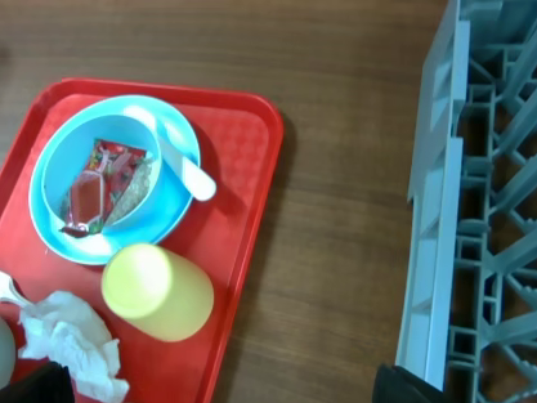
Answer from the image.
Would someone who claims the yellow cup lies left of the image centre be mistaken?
no
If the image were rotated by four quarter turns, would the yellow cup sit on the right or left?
left
